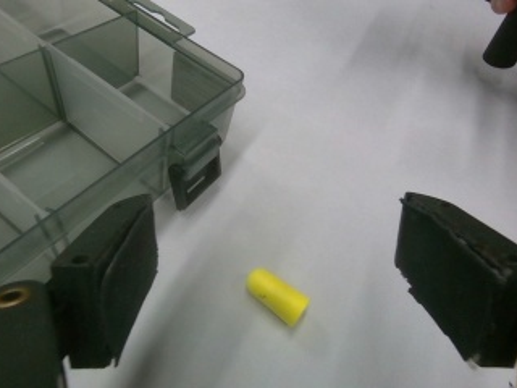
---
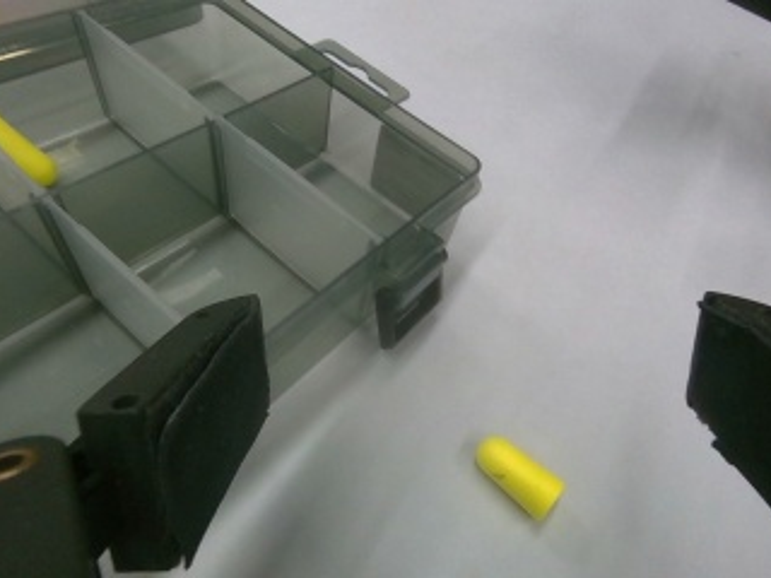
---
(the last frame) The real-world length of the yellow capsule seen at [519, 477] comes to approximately 0.025 m.
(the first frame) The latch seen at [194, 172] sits 0.138 m from the camera.
